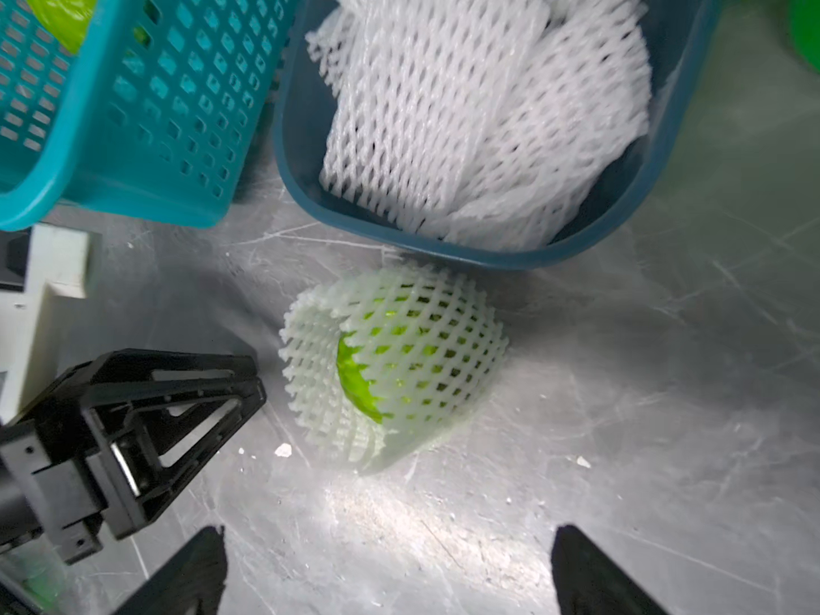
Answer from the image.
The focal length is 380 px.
Seen from the wrist camera, the dark blue plastic tub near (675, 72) is offset from the fingertips by ten centimetres right.
For the fingertips to be even with the dark blue plastic tub, the arm must advance eight centimetres.
